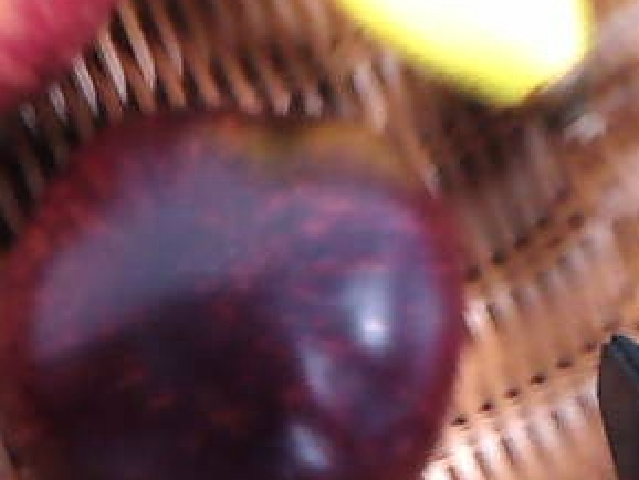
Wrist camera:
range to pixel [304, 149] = 12 cm
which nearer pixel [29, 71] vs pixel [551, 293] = Pixel [29, 71]
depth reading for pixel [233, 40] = 17 cm
